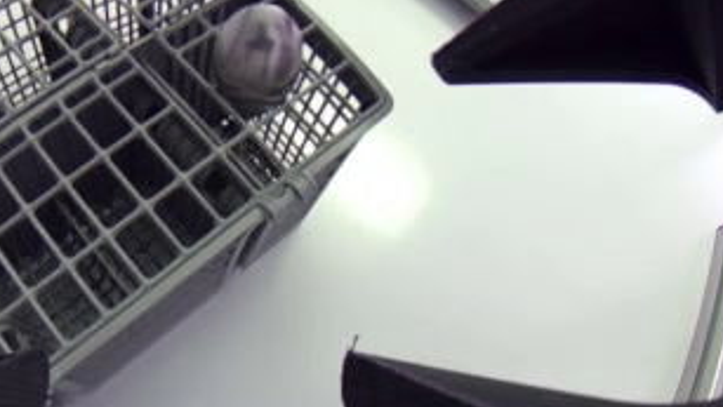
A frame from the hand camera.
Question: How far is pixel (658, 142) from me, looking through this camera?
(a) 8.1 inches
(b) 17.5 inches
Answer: b

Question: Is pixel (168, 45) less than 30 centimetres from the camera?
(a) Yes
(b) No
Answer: a

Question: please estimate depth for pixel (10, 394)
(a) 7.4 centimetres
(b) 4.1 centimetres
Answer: a

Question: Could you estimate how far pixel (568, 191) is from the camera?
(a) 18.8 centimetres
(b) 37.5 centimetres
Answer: b

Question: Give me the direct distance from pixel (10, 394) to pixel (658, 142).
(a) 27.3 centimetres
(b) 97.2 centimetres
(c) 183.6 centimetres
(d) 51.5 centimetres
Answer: d

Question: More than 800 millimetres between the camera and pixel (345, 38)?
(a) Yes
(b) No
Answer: b

